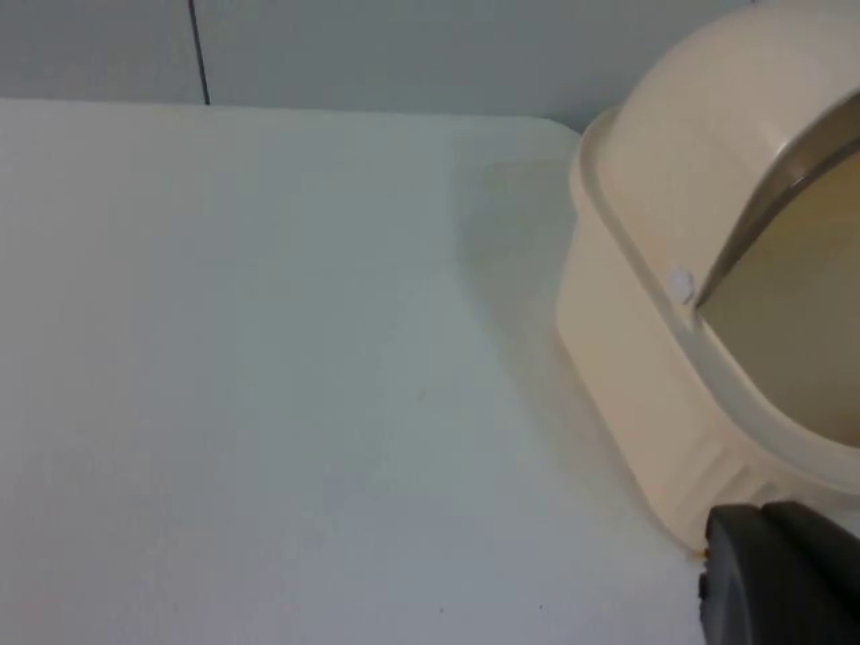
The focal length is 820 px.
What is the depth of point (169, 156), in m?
0.617
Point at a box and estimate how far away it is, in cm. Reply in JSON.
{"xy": [647, 390], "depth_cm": 44.7}
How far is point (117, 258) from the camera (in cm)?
55.6
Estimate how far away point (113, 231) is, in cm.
57.0
